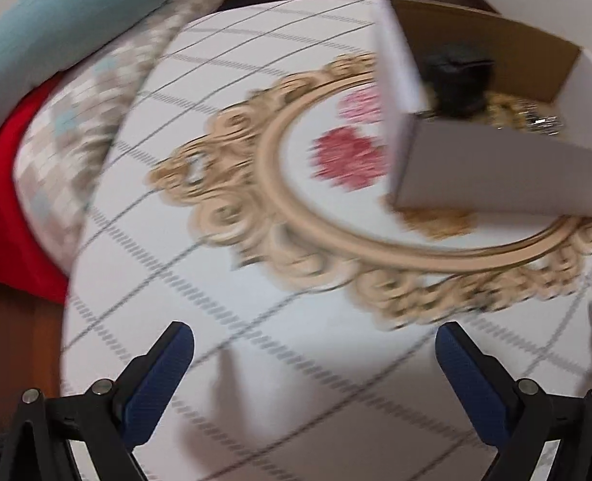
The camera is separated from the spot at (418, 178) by 13 centimetres.
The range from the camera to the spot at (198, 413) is 13 centimetres.
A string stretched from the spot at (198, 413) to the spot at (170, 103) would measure 23 centimetres.
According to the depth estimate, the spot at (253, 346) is 14 centimetres from the camera.
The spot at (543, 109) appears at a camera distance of 16 centimetres.
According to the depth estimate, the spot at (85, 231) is 18 centimetres from the camera.
